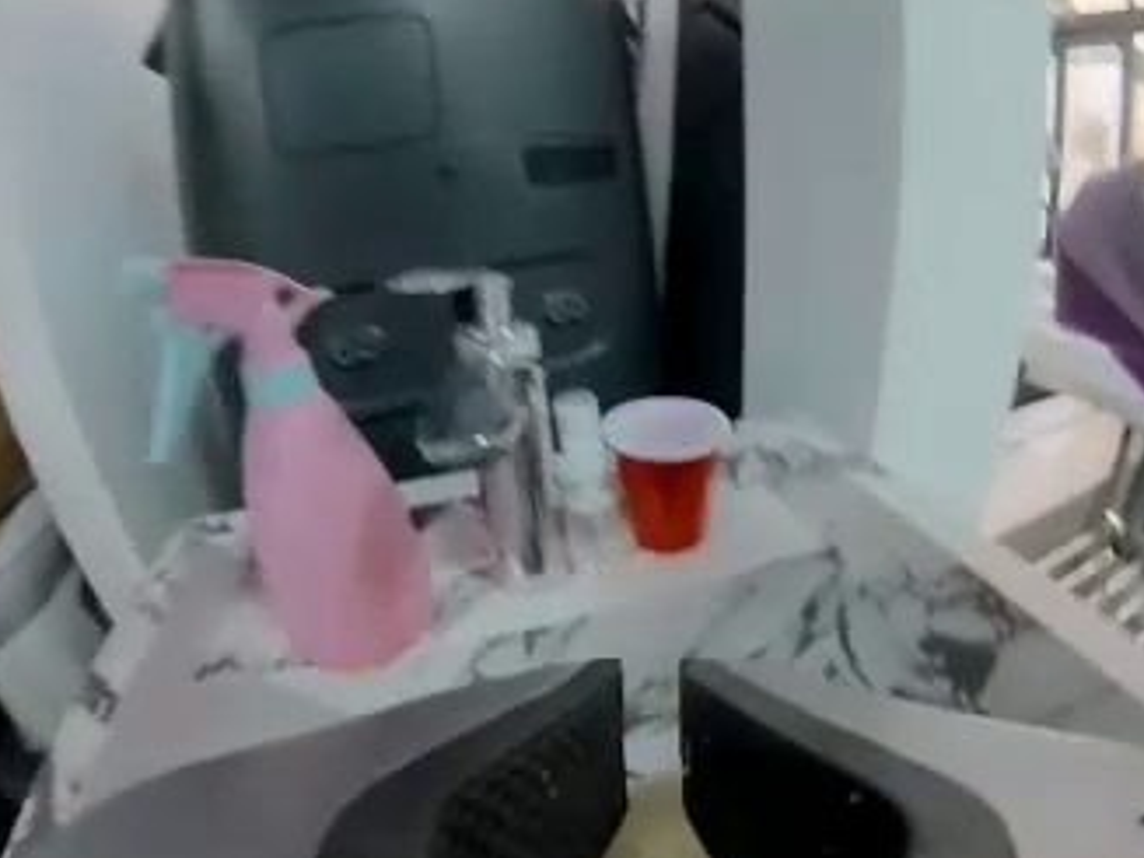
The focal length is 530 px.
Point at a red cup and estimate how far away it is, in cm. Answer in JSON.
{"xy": [666, 471], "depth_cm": 28.9}
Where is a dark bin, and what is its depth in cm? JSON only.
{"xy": [411, 89], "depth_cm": 43.5}
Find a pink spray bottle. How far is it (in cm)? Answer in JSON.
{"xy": [323, 530], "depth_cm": 21.0}
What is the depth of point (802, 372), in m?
0.539
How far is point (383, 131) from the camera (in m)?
0.436
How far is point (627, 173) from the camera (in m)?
0.600
